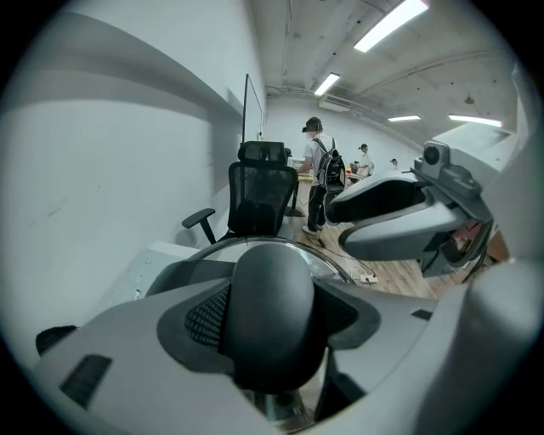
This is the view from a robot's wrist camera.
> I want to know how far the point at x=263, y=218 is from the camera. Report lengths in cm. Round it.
The point at x=263, y=218 sits about 99 cm away.
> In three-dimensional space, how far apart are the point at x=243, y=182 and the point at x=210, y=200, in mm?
The distance is about 417 mm.
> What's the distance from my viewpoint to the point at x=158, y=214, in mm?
It's about 524 mm away.
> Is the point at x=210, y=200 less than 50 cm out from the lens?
No.
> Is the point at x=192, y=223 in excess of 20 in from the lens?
Yes.
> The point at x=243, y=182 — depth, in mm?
About 943 mm.
